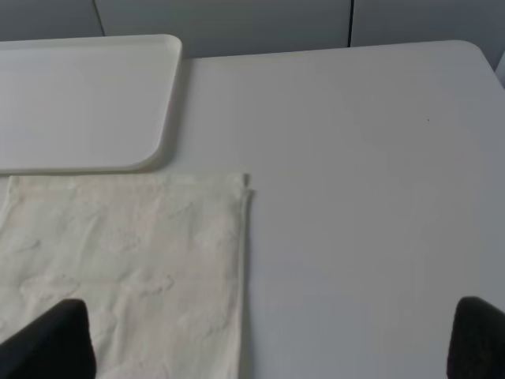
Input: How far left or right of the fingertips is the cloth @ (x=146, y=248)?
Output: 10.3 centimetres to the left, roughly.
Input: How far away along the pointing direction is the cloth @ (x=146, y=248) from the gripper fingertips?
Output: 29.6 centimetres more.
